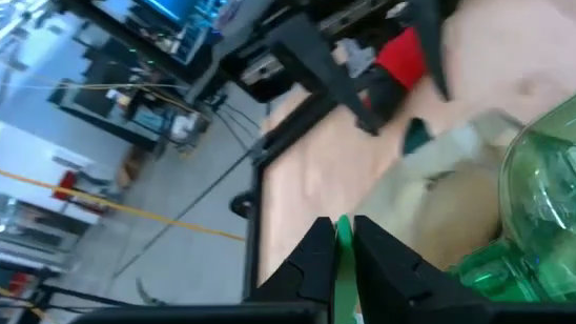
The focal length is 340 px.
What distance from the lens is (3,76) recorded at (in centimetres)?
484.7

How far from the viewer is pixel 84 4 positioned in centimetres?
93.4

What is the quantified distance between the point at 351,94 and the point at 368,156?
32.8cm

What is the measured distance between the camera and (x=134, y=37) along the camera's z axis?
100.1 cm

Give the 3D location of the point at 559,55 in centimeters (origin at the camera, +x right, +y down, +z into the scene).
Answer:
(27.8, -10.9, 33.2)

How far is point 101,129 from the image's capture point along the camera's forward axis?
17.374 feet

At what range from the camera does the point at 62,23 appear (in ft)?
15.917

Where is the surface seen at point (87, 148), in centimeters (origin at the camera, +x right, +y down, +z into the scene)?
(-304.7, -19.8, 533.9)

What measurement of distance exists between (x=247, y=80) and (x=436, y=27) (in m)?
0.120

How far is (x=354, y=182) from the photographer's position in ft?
1.616

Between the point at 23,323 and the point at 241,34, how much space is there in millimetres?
3127

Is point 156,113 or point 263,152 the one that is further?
point 156,113

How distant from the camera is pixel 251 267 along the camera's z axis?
582mm

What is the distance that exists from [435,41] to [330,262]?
0.449ft

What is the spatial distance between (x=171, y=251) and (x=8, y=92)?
358.8 cm

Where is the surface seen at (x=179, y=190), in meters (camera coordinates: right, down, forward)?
(-1.335, 0.359, 4.269)

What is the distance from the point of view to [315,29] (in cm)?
18.9

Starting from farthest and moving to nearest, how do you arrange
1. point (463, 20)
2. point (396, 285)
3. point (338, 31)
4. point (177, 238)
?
point (177, 238), point (463, 20), point (338, 31), point (396, 285)

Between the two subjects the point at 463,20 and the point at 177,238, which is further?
the point at 177,238

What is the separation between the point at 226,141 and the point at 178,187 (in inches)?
42.88

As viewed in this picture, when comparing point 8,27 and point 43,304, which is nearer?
point 43,304

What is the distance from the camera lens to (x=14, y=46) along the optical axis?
4.787 meters

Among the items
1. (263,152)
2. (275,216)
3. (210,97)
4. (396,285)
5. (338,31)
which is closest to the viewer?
(396,285)
